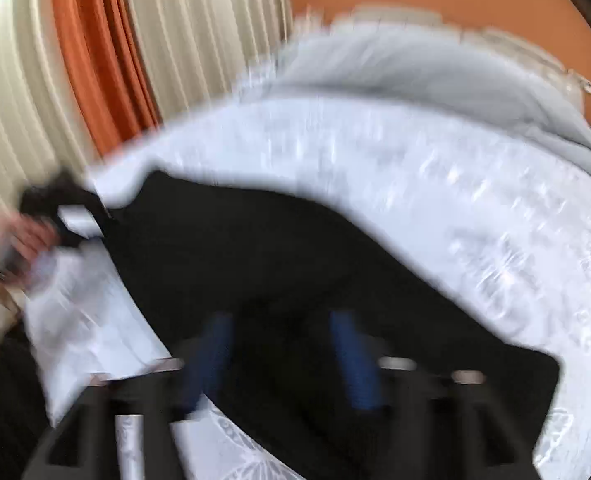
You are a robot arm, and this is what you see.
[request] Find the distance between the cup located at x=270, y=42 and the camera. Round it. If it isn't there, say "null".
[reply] null
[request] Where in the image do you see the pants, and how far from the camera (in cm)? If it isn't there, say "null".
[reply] x=282, y=249, 27 cm
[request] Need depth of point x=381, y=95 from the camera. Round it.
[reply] Around 71 cm
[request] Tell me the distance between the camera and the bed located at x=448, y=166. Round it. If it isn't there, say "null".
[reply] Around 40 cm
